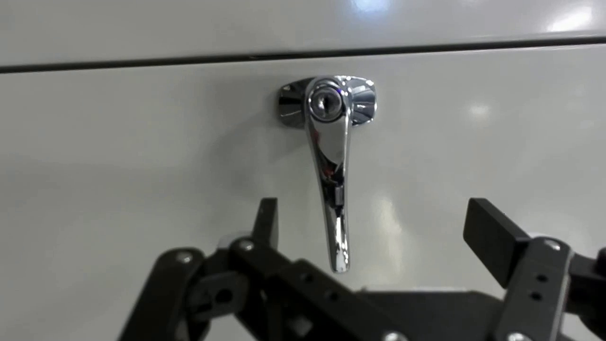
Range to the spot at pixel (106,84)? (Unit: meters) Approx. 0.207 m.
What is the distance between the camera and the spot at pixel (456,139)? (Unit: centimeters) Approx. 20.8 cm.
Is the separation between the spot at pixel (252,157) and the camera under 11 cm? Nope.
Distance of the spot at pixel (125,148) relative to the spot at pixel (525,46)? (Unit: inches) Approx. 9.6 in.
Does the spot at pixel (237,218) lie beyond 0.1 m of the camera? Yep.
